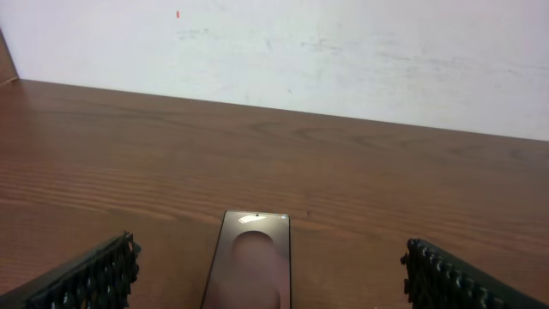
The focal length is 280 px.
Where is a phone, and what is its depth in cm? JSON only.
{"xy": [249, 284], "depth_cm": 25.8}
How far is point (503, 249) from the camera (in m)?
0.335
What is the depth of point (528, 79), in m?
0.569
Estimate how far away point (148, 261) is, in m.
0.267
